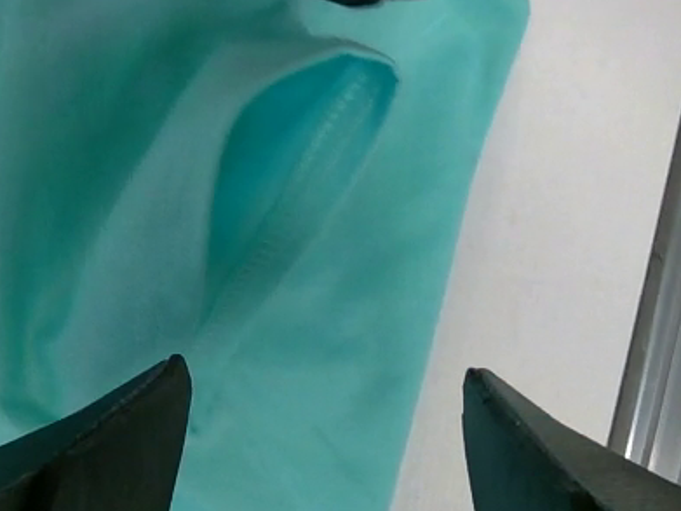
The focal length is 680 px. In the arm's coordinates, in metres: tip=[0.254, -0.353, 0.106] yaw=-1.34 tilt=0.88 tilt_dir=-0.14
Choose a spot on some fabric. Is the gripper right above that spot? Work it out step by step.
Fabric: pixel (87, 163)
Spot straight below the gripper: (233, 334)
Error right in the image: about -0.044 m
Error up in the image: about 0.053 m
Image right, in the arm's axes = (cos(yaw), sin(yaw)) = (cos(-1.34), sin(-1.34)) = (0.229, -0.973)
Image up, in the arm's axes = (-sin(yaw), cos(yaw)) = (0.973, 0.229)
Move = error right * image right + error up * image up = -0.044 * (0.229, -0.973) + 0.053 * (0.973, 0.229) = (0.041, 0.055) m
New position = tip + move = (0.254, -0.353) + (0.041, 0.055) = (0.295, -0.298) m
Distance to move = sqrt(0.041^2 + 0.055^2) = 0.069 m
Lined up (within 0.02 m)? 0.069 >= 0.02, so no
